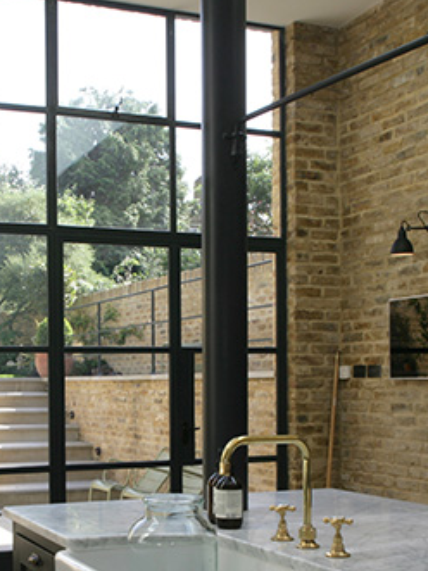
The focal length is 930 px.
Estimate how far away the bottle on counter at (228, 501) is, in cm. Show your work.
Opposite edges: (225, 473), (228, 529)
True span ≈ 15.0 cm
Span in the image = √((228 − 225)² + (529 − 473)²) = 56 px
Distance = focal length × true span / span in the image = 930 × 15.0 / 56 = 249.1 cm
